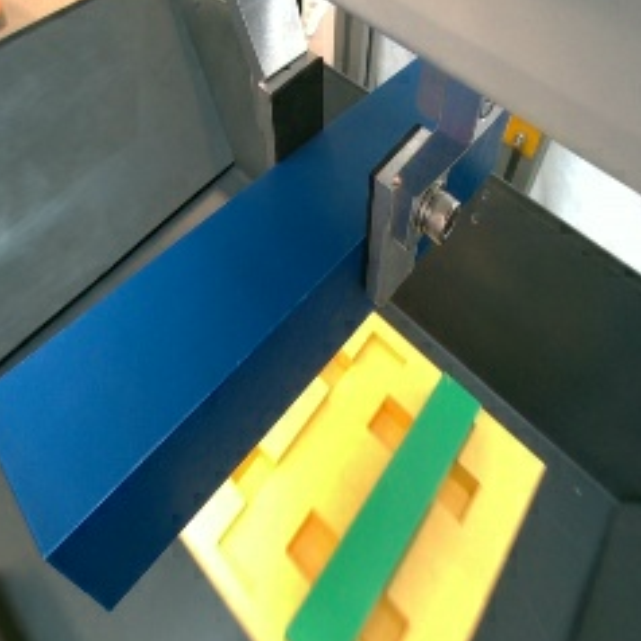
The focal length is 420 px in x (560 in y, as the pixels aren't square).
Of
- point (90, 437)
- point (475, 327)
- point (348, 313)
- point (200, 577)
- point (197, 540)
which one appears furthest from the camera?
point (475, 327)

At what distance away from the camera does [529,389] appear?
0.417 m

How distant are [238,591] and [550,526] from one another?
0.283 meters

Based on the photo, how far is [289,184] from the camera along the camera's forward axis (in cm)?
15.2

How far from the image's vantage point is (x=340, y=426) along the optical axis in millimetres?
369

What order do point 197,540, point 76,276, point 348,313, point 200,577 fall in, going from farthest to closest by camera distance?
point 76,276 → point 200,577 → point 197,540 → point 348,313

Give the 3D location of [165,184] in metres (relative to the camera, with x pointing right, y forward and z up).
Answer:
(-0.197, 0.530, 0.130)

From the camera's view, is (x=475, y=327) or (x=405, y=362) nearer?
(x=405, y=362)

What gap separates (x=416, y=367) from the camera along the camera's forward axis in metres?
0.392

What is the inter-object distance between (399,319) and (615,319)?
0.678 ft

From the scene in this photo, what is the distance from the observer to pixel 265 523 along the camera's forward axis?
0.329m

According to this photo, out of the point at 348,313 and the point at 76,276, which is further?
the point at 76,276

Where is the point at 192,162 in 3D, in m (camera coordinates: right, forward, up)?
(-0.168, 0.549, 0.156)

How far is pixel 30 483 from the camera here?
96mm

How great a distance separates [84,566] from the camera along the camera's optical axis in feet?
0.328

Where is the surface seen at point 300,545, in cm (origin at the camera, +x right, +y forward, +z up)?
(-1.6, 34.3, -13.8)

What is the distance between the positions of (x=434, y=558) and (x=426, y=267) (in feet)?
0.725

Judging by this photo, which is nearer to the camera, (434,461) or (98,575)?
(98,575)

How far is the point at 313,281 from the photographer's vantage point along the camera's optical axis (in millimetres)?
128

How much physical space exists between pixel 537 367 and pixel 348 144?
1.051 ft

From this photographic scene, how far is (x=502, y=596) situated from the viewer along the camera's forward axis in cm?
35.8

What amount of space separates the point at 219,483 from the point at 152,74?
50.4cm

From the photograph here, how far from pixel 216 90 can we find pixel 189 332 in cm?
50.2
